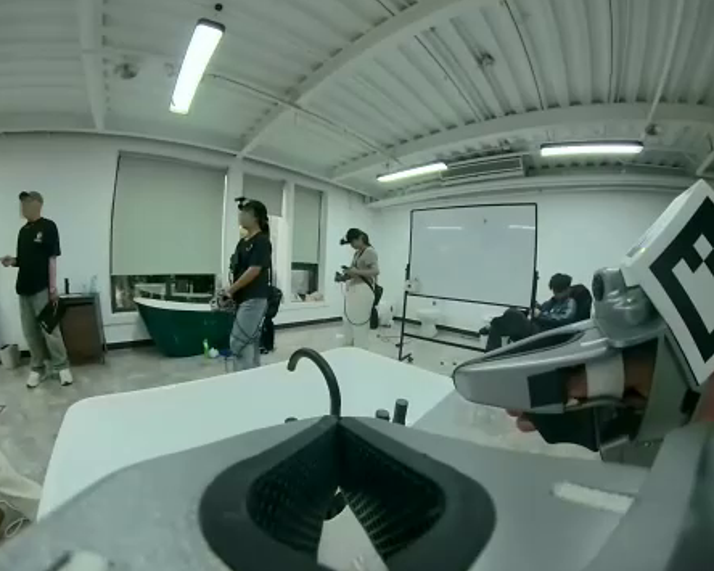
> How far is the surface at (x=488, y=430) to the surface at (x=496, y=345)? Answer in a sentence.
Measured point to point, the surface at (x=488, y=430) and the surface at (x=496, y=345) are 3.7 feet apart.
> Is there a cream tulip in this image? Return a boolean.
False
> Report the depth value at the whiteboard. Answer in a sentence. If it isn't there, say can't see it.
From where the picture was taken, the whiteboard is about 6.9 feet away.
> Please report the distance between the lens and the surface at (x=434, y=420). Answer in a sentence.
The surface at (x=434, y=420) lies at roughly 2.8 feet from the camera.
